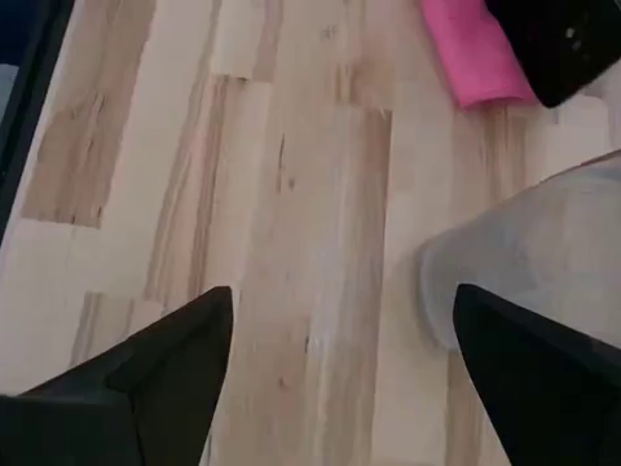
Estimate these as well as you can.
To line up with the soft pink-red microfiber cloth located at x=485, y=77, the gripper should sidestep right.
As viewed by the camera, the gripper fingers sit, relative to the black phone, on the left.
